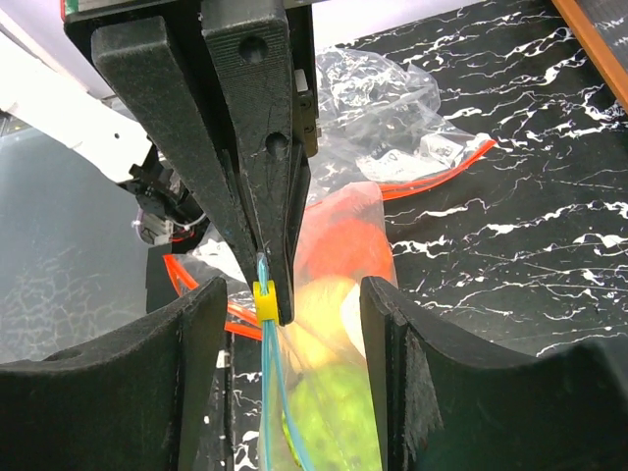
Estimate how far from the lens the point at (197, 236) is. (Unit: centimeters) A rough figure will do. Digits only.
55
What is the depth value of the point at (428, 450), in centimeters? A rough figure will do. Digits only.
8
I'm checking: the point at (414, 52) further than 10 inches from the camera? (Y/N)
Y.
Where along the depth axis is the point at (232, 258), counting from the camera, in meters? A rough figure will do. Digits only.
0.46
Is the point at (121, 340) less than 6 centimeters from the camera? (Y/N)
N.
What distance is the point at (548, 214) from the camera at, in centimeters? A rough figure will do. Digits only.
44
